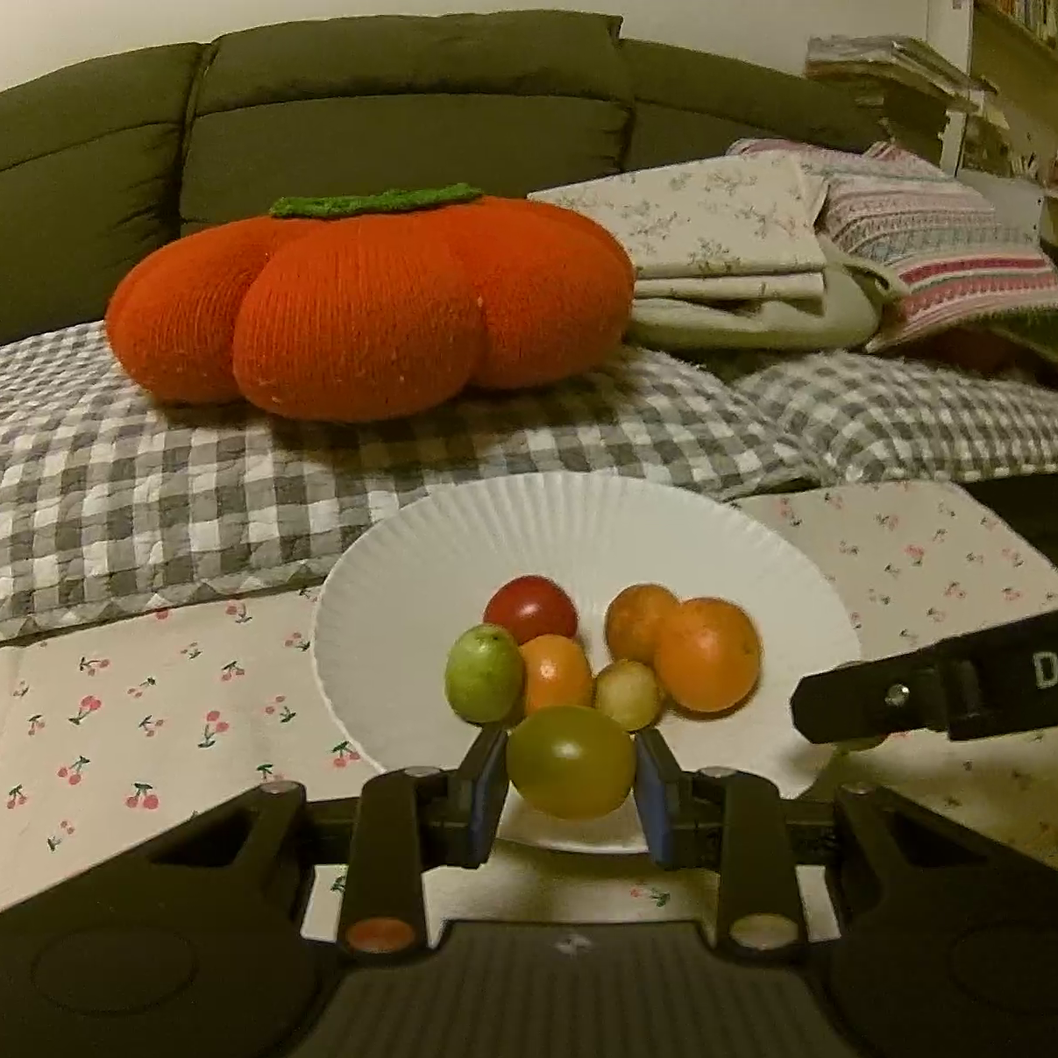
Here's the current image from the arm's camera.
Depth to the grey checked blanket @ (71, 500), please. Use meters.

0.263

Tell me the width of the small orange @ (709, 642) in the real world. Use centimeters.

3.8

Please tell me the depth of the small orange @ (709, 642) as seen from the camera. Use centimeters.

22.4

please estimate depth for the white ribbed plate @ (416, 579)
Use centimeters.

27.5

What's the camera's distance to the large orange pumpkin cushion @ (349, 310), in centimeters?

27.4

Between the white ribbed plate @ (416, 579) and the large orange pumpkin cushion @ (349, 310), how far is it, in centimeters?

13.1

